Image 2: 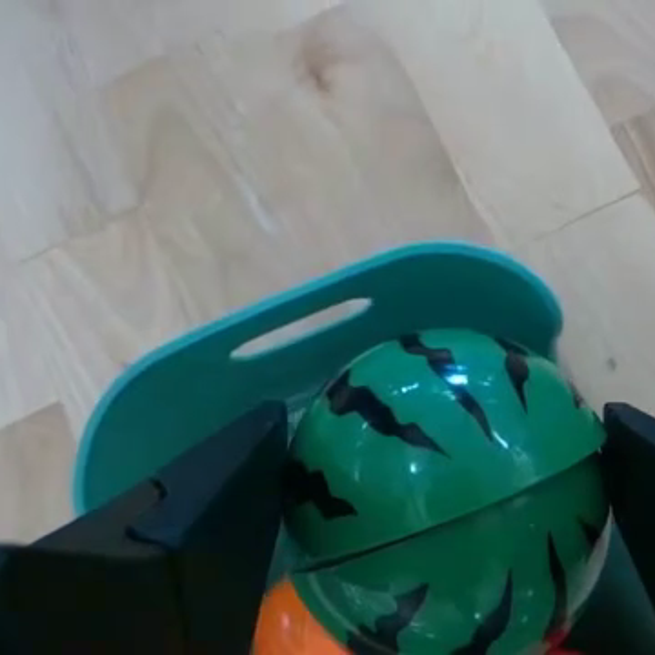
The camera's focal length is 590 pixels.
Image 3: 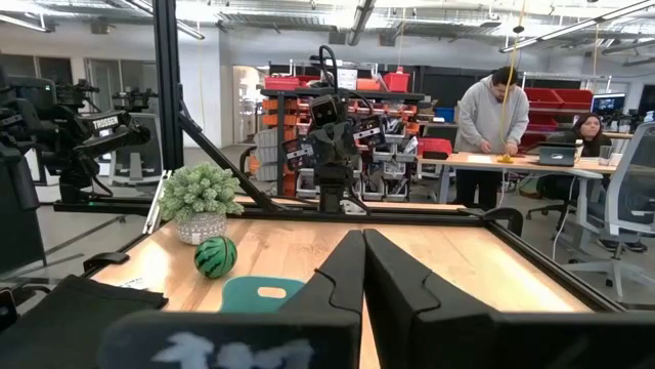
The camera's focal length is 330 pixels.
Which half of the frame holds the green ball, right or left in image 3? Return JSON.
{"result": "left"}
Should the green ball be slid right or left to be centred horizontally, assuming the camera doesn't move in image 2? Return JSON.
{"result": "left"}
